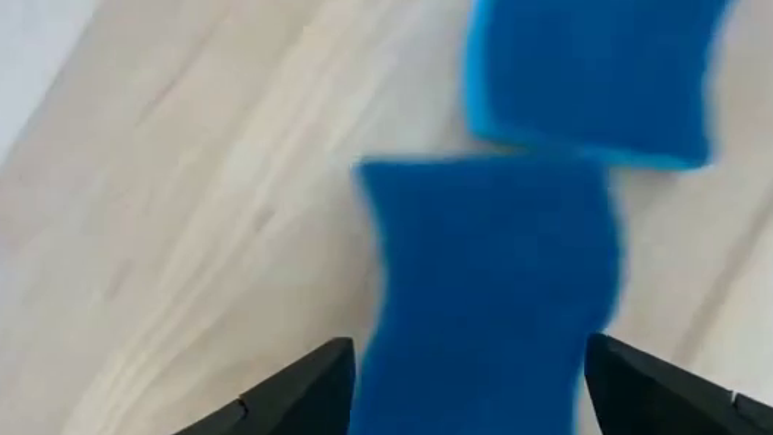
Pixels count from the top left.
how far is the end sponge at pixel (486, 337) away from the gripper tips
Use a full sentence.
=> Measured at the fingertips, my distance to the end sponge at pixel (486, 337) is 1.9 cm.
